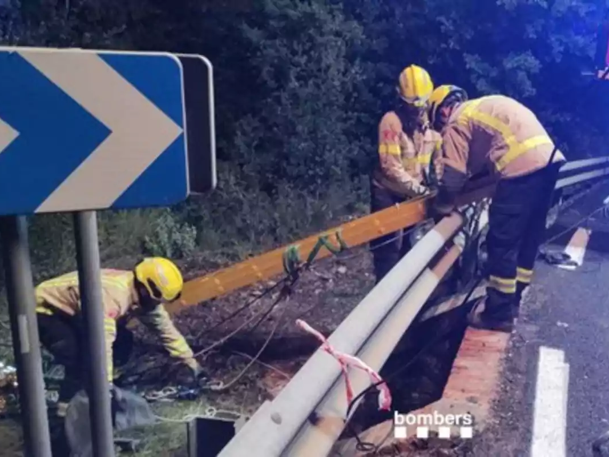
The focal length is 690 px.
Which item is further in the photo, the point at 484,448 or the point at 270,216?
the point at 270,216

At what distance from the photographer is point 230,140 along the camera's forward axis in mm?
7227

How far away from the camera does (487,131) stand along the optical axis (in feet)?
14.0

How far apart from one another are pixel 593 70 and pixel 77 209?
8.11m

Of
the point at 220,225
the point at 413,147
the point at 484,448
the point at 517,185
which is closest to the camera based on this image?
the point at 484,448

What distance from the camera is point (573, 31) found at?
8007mm

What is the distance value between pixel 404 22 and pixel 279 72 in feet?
5.03

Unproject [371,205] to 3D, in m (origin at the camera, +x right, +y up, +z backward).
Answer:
(0.53, 0.18, -5.48)

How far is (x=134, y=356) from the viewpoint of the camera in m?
4.34

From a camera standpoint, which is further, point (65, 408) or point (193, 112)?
point (65, 408)

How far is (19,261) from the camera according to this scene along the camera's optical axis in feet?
3.60

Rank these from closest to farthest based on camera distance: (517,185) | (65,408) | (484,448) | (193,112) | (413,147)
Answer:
(193,112) < (484,448) < (65,408) < (517,185) < (413,147)

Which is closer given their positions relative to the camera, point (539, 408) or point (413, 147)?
point (539, 408)

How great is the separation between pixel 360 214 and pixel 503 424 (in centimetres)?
496

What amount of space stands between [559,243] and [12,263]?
18.3 feet

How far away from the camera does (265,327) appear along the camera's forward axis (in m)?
4.87

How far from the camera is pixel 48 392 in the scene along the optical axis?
3.72m

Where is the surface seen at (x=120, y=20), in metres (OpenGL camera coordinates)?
(-1.74, 1.96, -6.48)

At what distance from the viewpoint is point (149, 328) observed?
12.5ft

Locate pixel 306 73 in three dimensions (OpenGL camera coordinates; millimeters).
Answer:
(18, 1649, -7350)

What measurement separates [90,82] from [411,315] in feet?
7.34

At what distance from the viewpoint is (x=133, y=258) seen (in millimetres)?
6400

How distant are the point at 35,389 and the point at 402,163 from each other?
14.2 feet
